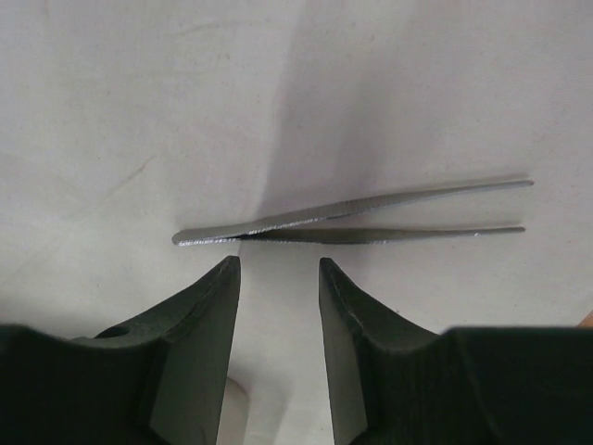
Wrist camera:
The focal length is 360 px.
Q1. dist the surface at (184, 82) to the surface at (136, 42) in inches? Just the number.
A1. 0.8

Q2. Tell me how far into the scene the surface at (136, 42) sits, measured from the camera. Report lengths in inches. Just the number.
A2. 4.7

Q3. Which is closer: the surface at (108, 321), the surface at (281, 161)?
A3. surface at (281, 161)

Q4. How distant is the surface at (528, 424) from the surface at (108, 321) in inches? Just the number.
A4. 7.7

Q5. Which one is less deep in the scene, the surface at (184, 82) or the surface at (528, 424)?
A5. surface at (528, 424)

